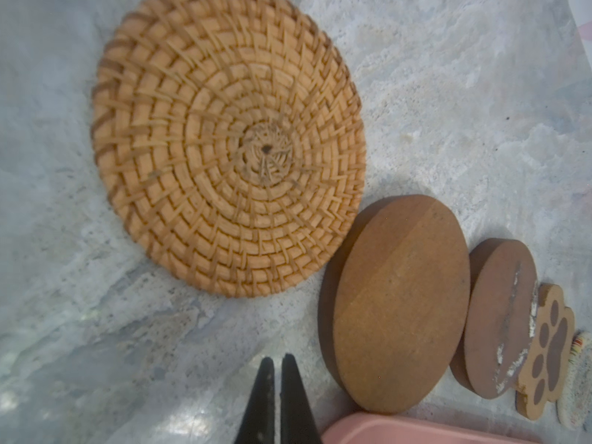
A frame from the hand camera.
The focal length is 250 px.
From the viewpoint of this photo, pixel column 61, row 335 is 2.6 inches away.
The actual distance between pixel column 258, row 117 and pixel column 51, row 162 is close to 2.5 inches.
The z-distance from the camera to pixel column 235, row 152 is 3.4 inches.
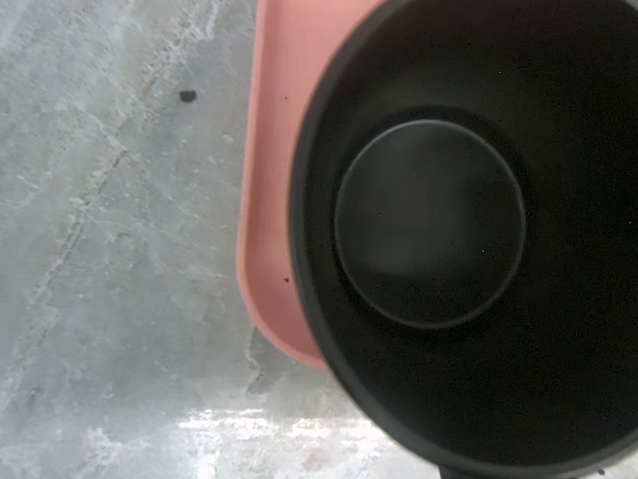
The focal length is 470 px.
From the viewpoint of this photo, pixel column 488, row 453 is 3.1 inches away.
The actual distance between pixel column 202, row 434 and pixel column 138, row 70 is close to 4.6 inches.
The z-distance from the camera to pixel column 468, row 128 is 6.2 inches.
